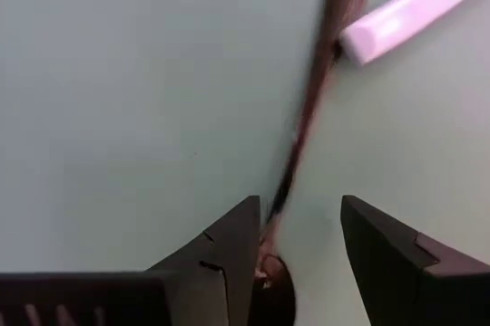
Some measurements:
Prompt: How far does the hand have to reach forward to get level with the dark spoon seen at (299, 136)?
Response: 1.1 cm

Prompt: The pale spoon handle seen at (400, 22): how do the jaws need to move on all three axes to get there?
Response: 3.2 cm to the right, 6.6 cm up and 1.9 cm forward

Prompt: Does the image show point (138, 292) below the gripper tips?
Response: yes

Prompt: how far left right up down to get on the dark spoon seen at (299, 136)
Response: 0.3 cm to the left and 2.6 cm up

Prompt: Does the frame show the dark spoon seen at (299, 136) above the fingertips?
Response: yes

